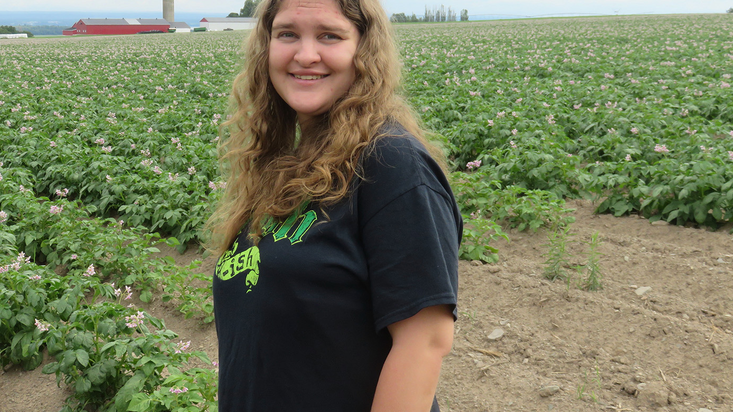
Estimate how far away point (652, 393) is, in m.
3.12
